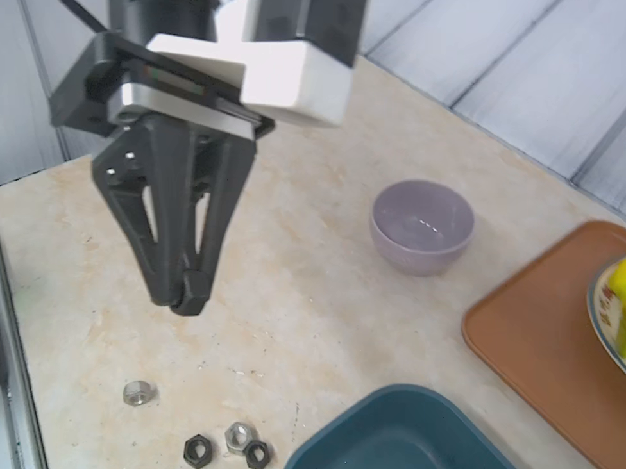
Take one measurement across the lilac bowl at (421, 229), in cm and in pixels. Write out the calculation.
Real span ≈ 11.1 cm
Edges: (390, 264), (447, 186)
Apparent span = √((447 - 390)² + (264 - 186)²) = 97 px
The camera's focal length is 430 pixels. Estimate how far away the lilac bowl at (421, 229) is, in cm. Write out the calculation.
Depth = focal length · real span / apparent span = 430 · 11.1 / 97 = 49.2 cm
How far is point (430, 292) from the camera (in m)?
0.479
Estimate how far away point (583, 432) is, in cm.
37.5
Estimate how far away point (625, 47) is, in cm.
51.7
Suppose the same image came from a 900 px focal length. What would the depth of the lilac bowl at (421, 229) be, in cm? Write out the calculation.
Depth = focal length · real span / apparent span = 900 · 11.1 / 97 = 103.0 cm
